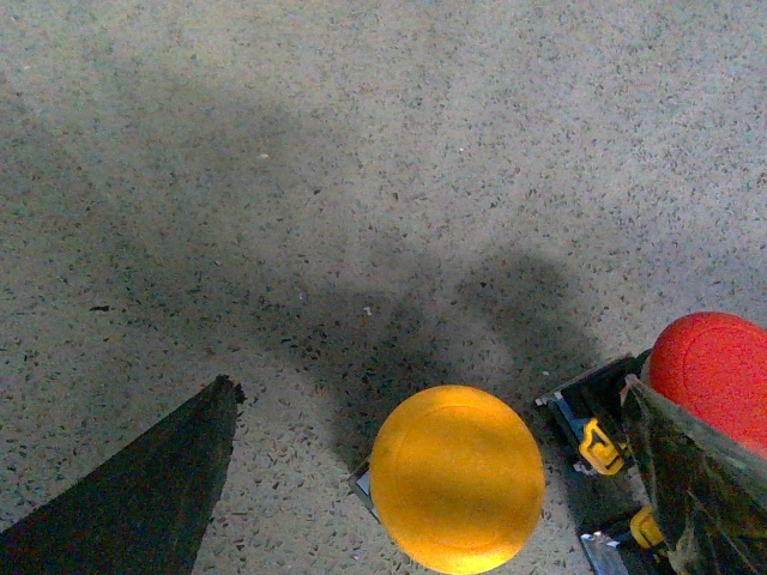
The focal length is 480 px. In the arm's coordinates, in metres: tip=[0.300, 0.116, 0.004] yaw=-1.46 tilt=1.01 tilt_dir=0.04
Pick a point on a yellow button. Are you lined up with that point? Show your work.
Yellow button: at (456, 477)
Spot straight below the gripper: (421, 400)
Gap right in the image ≈ 0.006 m
Gap up in the image ≈ -0.016 m
Image right, in the arm's axes = (cos(yaw), sin(yaw)) = (cos(-1.46), sin(-1.46)) = (0.111, -0.994)
Image up, in the arm's axes = (-sin(yaw), cos(yaw)) = (0.994, 0.111)
Move = gap right × image right + gap up × image up = 0.006 × (0.111, -0.994) + (-0.016) × (0.994, 0.111) = (-0.015, -0.008) m
New position = tip + move = (0.300, 0.116) + (-0.015, -0.008) = (0.285, 0.108) m
Distance to move = √((-0.015)² + (-0.008)²) = 0.017 m
Lined up (within 0.02 m)? 0.017 < 0.02, so yes
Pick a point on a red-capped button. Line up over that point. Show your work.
Red-capped button: at (716, 374)
Spot straight below the gripper: (421, 400)
Gap right in the image ≈ 0.068 m
Gap up in the image ≈ 0.007 m
Image right, in the arm's axes = (cos(yaw), sin(yaw)) = (cos(-1.46), sin(-1.46)) = (0.111, -0.994)
Image up, in the arm's axes = (-sin(yaw), cos(yaw)) = (0.994, 0.111)
Move = gap right × image right + gap up × image up = 0.068 × (0.111, -0.994) + 0.007 × (0.994, 0.111) = (0.015, -0.067) m
New position = tip + move = (0.300, 0.116) + (0.015, -0.067) = (0.315, 0.049) m
Distance to move = √(0.015² + (-0.067)²) = 0.069 m
Lined up before moving (within 0.02 m)? 0.069 ≥ 0.02, so no
